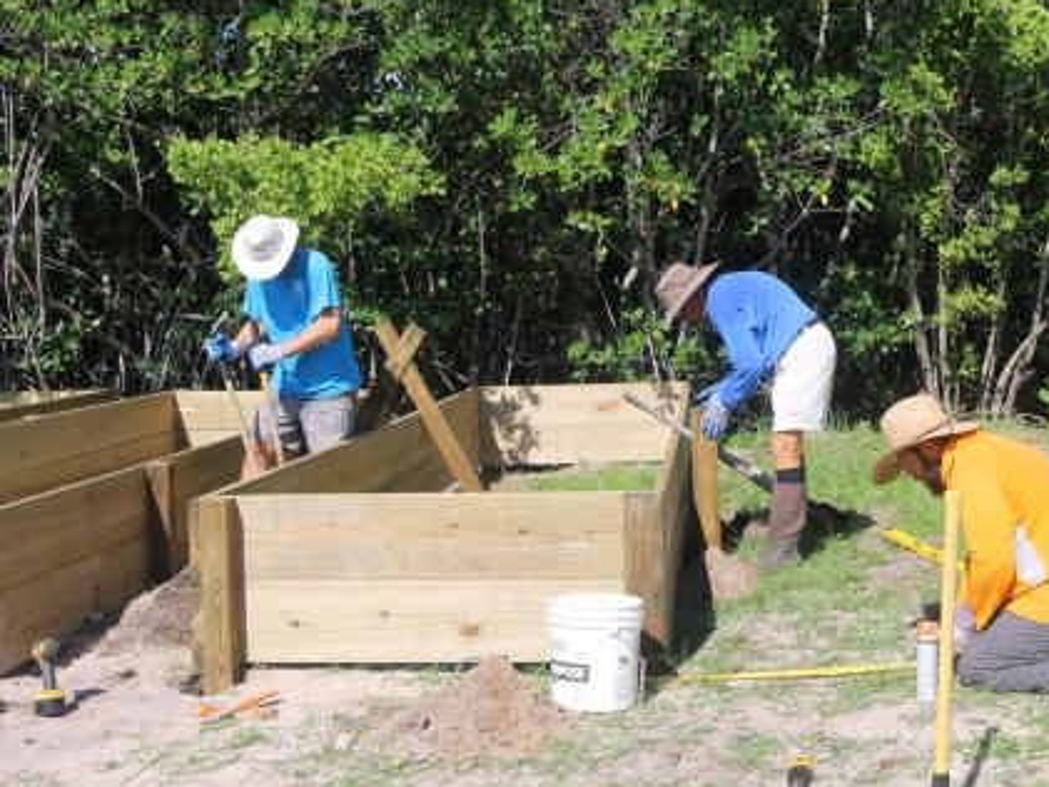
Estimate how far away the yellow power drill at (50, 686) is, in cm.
508.4
